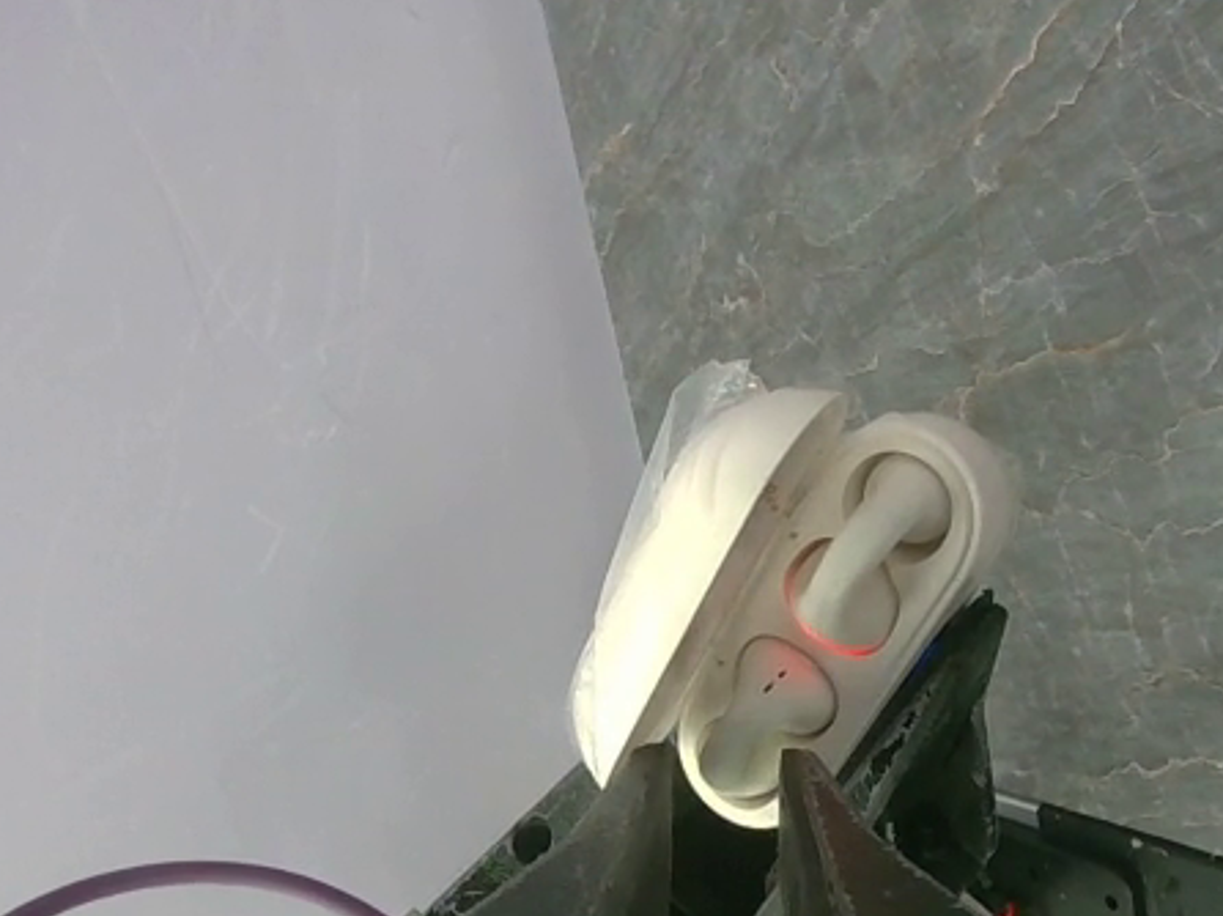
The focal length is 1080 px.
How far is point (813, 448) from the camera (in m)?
0.13
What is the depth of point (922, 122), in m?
0.39
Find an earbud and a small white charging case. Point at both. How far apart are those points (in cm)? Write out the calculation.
Earbud: pixel (785, 700), depth ≈ 14.4 cm
Small white charging case: pixel (766, 481), depth ≈ 12.4 cm
Offset across the image ≈ 2.7 cm
Depth offset = 14.4 - 12.4 = 2.0 cm
Total distance = √(offset across the image² + depth offset²) = √(2.7² + 2.0²) = 3.4 cm
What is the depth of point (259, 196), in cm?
59.0
